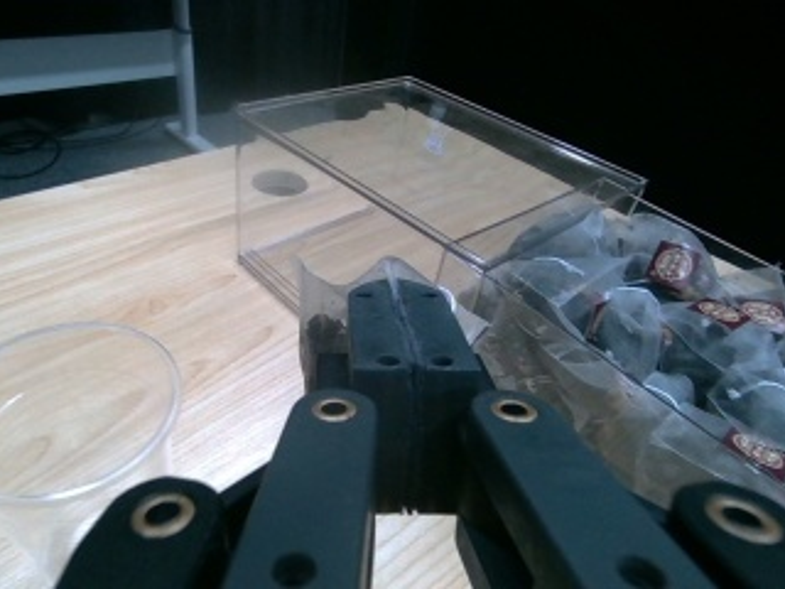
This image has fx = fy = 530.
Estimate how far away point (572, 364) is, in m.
0.206
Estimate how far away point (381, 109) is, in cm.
38.8
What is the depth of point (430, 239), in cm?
23.2
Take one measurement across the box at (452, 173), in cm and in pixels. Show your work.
True span ≈ 21.5 cm
Edges: (238, 211), (579, 151)
Span in pixels = √((579 − 238)² + (211 − 151)²) = 346 px
